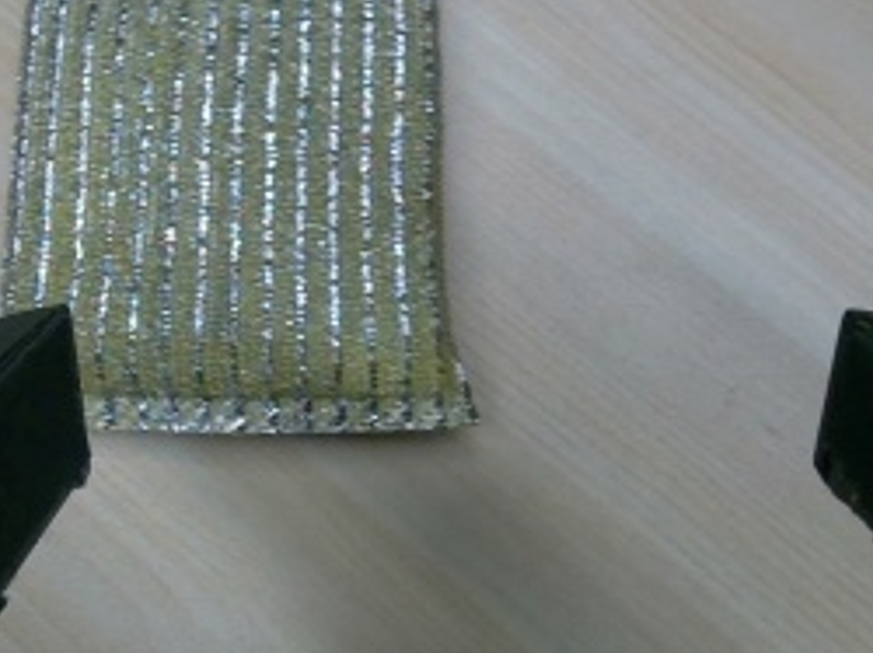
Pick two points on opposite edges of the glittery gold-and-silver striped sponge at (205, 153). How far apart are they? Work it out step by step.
Physical size ≈ 8.9 cm
Opposite edges: (16, 162), (438, 142)
Apparent size = sqrt((438 - 16)^2 + (162 - 142)^2) = 422 px
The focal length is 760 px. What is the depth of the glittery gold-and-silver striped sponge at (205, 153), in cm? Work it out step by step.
Distance from the camera = focal length * physical size / apparent size = 760 * 8.9 / 422 = 16.0 cm
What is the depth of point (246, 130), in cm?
15.5
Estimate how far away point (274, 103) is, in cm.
15.6
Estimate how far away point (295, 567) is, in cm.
14.4
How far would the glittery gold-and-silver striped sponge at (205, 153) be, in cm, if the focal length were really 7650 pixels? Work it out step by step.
Distance from the camera = focal length * physical size / apparent size = 7650 * 8.9 / 422 = 161.3 cm
